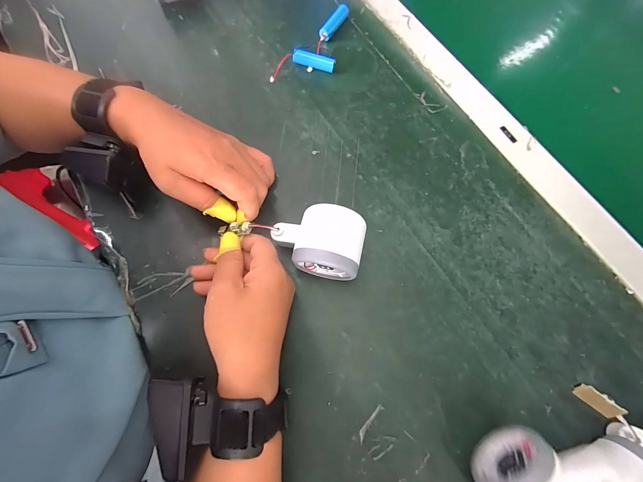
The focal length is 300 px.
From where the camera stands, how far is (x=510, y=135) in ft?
1.100

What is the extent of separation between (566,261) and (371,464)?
265 millimetres

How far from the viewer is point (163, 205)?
0.311 m

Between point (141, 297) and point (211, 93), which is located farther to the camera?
point (211, 93)

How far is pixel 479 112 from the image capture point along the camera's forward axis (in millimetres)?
345

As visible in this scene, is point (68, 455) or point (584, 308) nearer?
point (68, 455)

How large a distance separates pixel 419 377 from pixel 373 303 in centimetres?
7.5

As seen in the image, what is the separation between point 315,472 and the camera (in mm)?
246

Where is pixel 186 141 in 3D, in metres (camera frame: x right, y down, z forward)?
(-0.108, -0.080, 0.242)

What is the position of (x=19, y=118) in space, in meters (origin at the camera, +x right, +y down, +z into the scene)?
(-0.277, -0.113, 0.277)

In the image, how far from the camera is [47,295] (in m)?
0.233

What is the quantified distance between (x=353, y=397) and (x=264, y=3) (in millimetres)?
473

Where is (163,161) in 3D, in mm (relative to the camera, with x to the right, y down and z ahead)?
(-128, -65, 244)

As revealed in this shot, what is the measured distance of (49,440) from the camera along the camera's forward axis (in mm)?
193

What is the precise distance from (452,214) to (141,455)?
0.355 metres

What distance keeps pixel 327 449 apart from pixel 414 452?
0.073 m

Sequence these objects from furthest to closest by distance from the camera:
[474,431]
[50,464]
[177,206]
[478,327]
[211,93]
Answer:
[211,93], [177,206], [478,327], [474,431], [50,464]

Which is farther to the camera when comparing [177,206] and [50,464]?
[177,206]

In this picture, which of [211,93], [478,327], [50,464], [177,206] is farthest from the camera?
[211,93]

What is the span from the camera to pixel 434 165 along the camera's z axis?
1.078 feet

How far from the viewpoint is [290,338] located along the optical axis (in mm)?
281

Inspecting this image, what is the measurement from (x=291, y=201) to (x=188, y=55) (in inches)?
9.33

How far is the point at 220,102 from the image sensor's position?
0.352 meters
